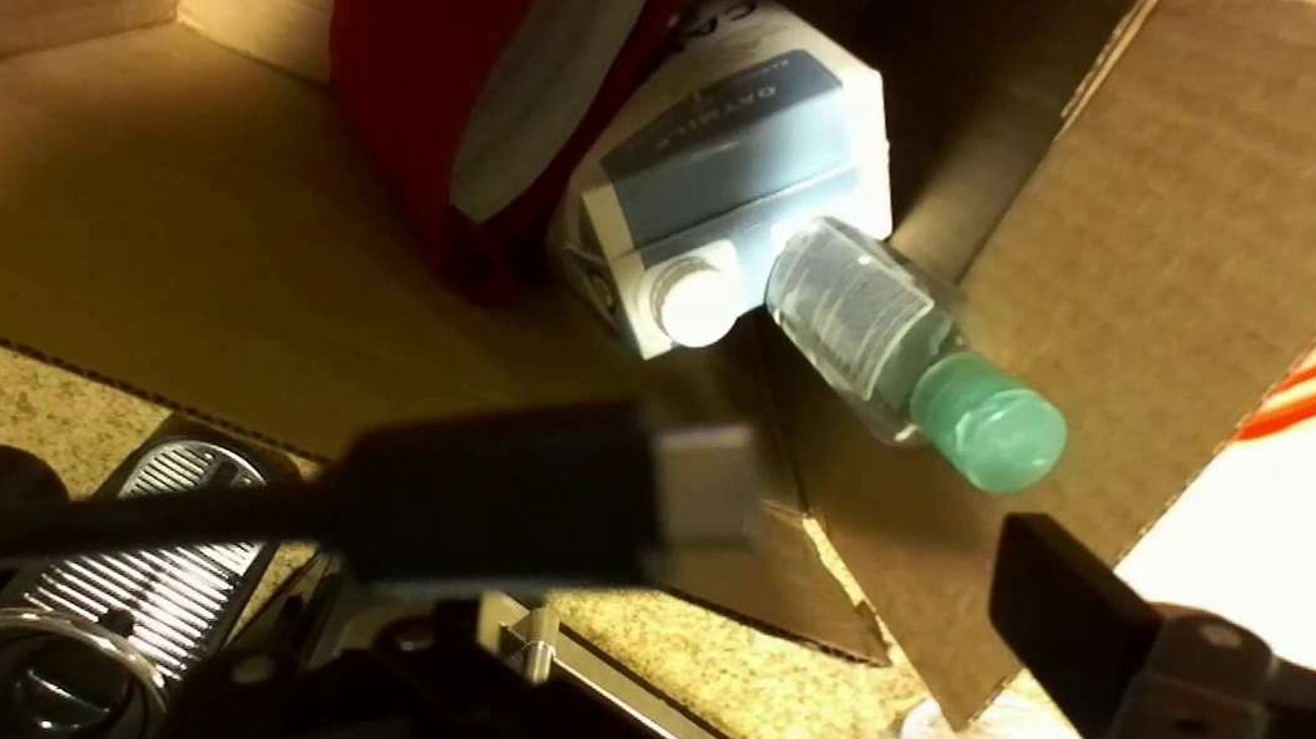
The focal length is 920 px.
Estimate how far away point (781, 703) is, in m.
0.669
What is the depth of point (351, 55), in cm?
39.3
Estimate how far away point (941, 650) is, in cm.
22.5
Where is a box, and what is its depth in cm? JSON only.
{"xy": [72, 173], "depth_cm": 26.4}
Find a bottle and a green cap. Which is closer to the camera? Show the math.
Bottle: at (851, 302), depth ≈ 24.2 cm
Green cap: at (990, 423), depth ≈ 19.3 cm
Compare the depths: 19.3 < 24.2
Answer: green cap
